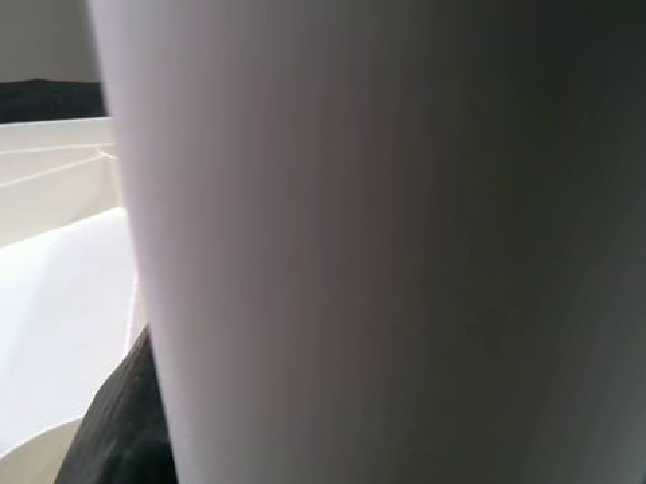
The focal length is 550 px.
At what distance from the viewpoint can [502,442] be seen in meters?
0.064

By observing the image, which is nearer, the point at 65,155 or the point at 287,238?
the point at 287,238

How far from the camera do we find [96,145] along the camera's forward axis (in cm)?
33.7

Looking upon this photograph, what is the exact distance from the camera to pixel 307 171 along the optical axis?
0.174 ft

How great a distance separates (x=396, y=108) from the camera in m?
0.048

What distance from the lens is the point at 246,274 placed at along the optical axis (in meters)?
0.060

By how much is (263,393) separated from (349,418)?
0.033 ft

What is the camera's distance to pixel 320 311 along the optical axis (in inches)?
2.26

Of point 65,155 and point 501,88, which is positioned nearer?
point 501,88

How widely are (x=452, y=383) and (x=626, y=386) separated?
22mm

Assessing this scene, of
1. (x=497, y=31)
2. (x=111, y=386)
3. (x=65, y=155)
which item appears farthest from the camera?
(x=65, y=155)

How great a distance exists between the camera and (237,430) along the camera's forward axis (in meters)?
0.066

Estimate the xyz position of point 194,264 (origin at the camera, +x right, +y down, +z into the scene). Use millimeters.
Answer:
(-15, 3, 64)

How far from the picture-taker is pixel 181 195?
0.063 m

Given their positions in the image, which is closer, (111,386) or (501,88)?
(501,88)

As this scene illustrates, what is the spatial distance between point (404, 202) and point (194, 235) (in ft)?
0.084

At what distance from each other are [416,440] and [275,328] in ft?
0.066

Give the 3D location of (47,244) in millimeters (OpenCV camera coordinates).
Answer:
(-156, 1, 301)

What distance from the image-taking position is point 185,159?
0.061m

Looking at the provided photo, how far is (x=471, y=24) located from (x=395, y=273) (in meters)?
0.024

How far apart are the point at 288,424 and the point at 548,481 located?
32 mm

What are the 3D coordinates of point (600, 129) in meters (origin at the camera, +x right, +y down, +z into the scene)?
(0.025, -0.010, 0.051)

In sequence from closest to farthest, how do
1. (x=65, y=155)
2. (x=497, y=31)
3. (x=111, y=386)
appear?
1. (x=497, y=31)
2. (x=111, y=386)
3. (x=65, y=155)
